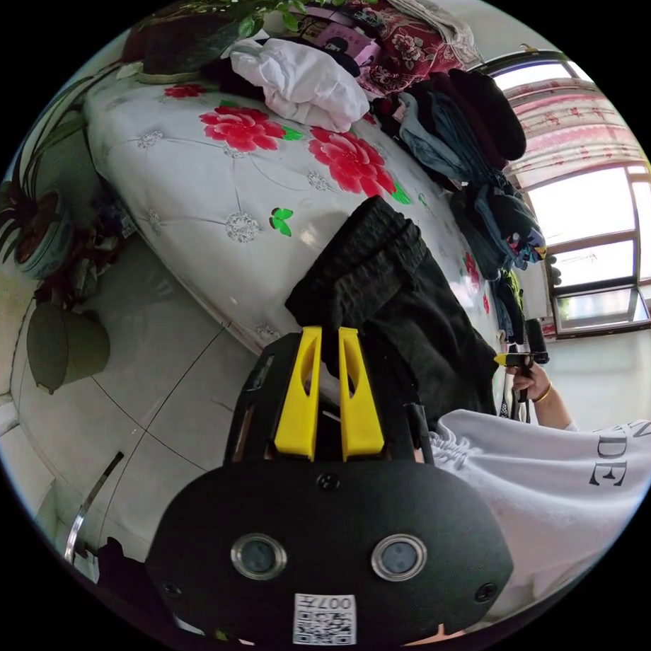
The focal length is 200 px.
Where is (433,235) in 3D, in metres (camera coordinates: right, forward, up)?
(0.264, 0.416, 0.222)

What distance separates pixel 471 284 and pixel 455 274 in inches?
6.05

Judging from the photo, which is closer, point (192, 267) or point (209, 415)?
point (192, 267)

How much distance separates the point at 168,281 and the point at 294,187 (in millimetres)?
909

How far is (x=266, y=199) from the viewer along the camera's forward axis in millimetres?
197

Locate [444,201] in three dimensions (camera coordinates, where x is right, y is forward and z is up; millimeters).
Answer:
(400, 524, 426)

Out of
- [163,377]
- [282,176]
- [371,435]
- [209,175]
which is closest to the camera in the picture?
[371,435]

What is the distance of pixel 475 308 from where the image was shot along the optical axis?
541 mm

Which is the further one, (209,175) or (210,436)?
(210,436)

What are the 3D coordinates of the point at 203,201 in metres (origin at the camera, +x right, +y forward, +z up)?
(-0.129, 0.162, 0.129)

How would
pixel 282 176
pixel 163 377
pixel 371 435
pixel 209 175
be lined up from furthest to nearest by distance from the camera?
pixel 163 377 > pixel 282 176 > pixel 209 175 > pixel 371 435

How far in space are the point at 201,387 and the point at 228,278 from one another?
33.35 inches

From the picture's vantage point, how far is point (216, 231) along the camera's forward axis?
0.171 meters

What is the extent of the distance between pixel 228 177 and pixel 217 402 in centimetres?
93.6

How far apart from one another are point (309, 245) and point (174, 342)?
35.02 inches

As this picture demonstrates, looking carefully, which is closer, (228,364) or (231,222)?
(231,222)

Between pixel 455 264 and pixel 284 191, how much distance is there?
49.6cm

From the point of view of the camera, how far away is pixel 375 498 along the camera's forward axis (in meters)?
0.041

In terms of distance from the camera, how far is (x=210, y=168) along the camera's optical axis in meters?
0.162

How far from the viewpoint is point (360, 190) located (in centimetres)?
29.0

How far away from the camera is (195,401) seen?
0.776 m

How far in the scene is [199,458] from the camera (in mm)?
727

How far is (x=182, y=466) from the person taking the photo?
674 mm
